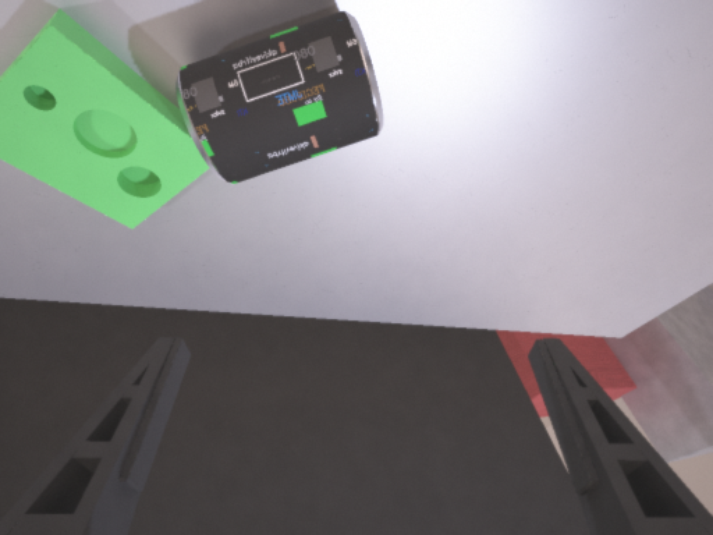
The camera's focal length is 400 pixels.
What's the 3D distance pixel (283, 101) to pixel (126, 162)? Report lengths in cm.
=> 13 cm
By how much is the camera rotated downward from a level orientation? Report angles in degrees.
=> 37 deg
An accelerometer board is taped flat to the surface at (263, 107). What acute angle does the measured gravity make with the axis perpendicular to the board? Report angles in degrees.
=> 30 deg
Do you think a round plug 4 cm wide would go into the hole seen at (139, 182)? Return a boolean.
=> false
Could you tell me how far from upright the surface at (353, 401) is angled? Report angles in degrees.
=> 0 deg
